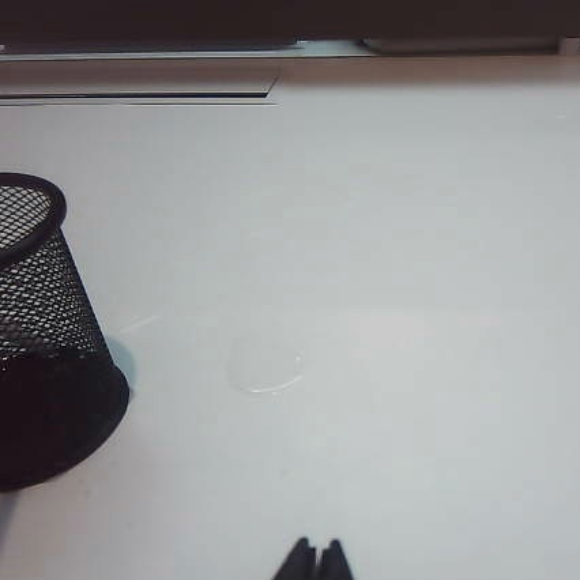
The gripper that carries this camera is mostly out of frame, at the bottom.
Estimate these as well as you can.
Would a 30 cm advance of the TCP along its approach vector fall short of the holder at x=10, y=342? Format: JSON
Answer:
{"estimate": false}
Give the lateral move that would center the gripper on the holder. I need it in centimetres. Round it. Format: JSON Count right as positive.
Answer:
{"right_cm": -13}
